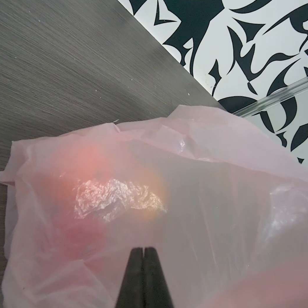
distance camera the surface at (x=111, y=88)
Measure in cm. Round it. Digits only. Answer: 35
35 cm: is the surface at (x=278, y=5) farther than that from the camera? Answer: Yep.
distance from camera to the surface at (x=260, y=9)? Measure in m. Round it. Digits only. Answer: 0.58
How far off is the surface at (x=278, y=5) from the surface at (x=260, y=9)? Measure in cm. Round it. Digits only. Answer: 5
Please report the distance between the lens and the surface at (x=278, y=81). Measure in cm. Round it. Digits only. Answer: 83
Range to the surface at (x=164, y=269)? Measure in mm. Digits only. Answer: 151
